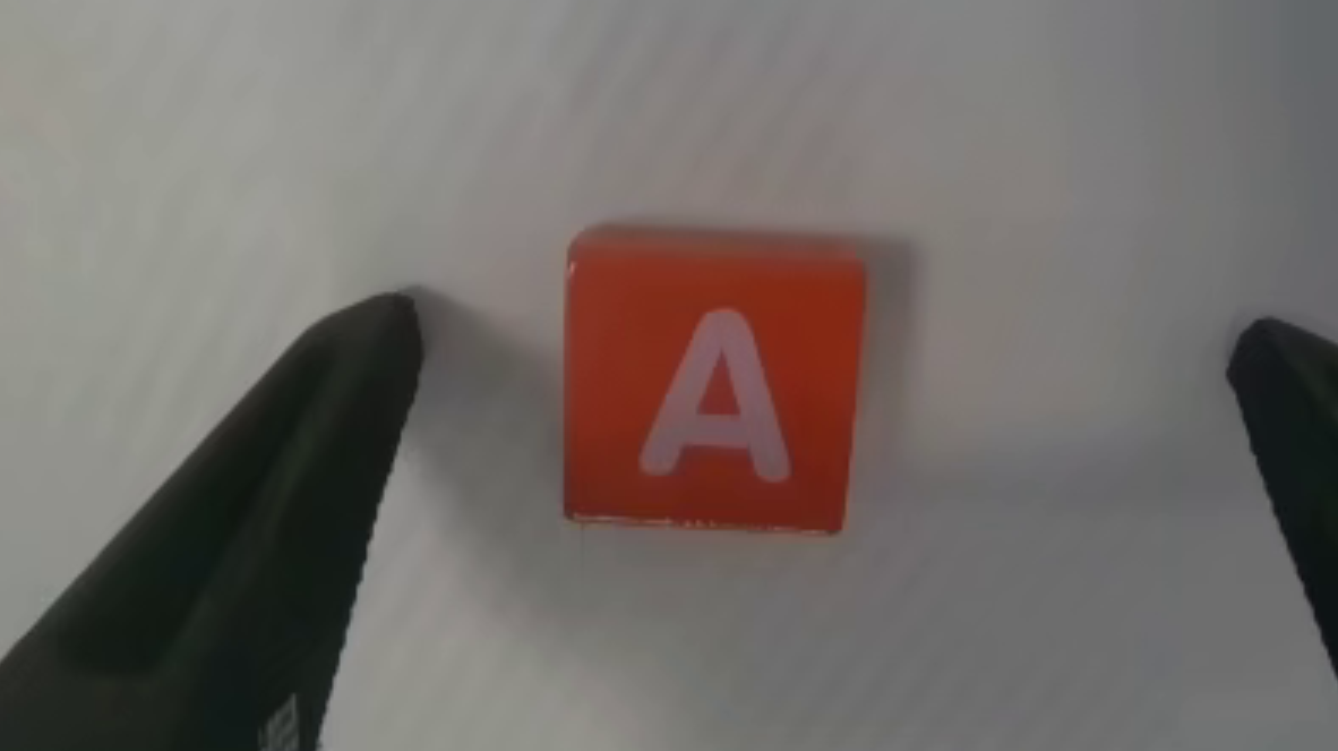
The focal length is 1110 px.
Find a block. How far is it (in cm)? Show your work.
Position in the image: (714, 314)
Endpoints: (566, 372), (858, 386)
Size in pixels = sqrt((858 - 566)^2 + (386 - 372)^2) = 292 px
Actual size: about 3.0 cm
Depth = focal length * actual size / size in pixels = 1110 * 3.0 / 292 = 11.4 cm
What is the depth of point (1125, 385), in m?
0.129
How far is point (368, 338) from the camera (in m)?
0.113
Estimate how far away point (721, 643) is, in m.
0.138
